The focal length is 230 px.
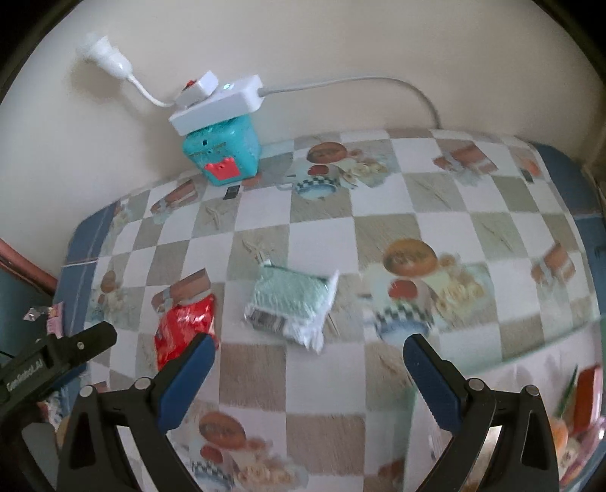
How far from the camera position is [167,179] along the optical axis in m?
0.342

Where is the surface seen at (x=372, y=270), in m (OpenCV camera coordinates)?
(0.059, 0.003, 0.206)

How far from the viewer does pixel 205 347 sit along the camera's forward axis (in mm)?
95

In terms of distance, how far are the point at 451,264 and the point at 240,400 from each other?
232 mm

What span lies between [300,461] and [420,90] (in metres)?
0.441

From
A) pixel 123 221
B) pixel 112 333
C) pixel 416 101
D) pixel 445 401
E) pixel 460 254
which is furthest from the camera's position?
pixel 123 221

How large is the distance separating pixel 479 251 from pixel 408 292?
94mm

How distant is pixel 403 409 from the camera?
15.2 cm

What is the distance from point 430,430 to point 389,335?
0.291 feet

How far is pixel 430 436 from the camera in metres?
0.120

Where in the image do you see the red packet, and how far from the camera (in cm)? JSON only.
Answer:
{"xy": [186, 329], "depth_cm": 17.2}

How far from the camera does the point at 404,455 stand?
0.133 meters

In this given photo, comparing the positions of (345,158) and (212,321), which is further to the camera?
(345,158)

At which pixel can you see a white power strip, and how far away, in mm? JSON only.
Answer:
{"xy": [215, 101], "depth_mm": 186}

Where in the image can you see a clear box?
(530, 359)

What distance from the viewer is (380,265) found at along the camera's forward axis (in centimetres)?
20.6

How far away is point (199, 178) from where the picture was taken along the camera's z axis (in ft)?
1.047

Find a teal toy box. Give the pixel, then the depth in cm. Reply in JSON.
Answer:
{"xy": [224, 159], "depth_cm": 24.8}

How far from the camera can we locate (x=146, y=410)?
0.049 meters

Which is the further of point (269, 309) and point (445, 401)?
point (269, 309)

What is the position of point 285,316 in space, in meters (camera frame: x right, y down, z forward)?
(-0.017, 0.039, 0.176)
